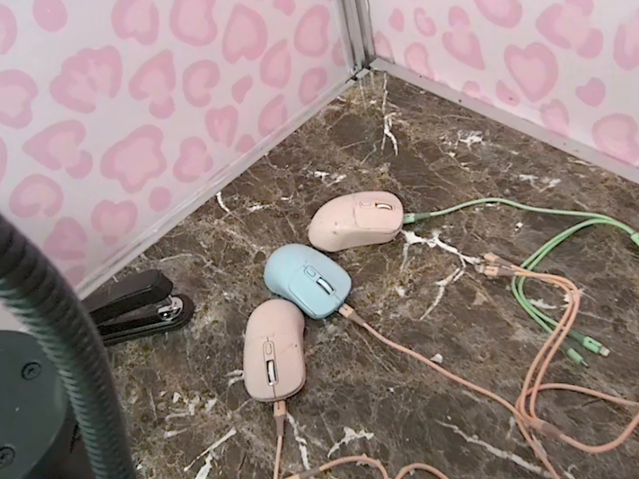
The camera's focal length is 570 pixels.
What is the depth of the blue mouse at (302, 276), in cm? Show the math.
Real span ~ 9.4 cm
Opposite edges: (270, 255), (343, 303)
Span in pixels = sqrt((343 - 270)**2 + (303 - 255)**2) = 87 px
Distance from the camera = focal length * real span / span in pixels = 570 * 9.4 / 87 = 61.6 cm
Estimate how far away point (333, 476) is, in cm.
49.1
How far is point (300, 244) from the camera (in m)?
0.622
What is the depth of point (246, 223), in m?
0.704
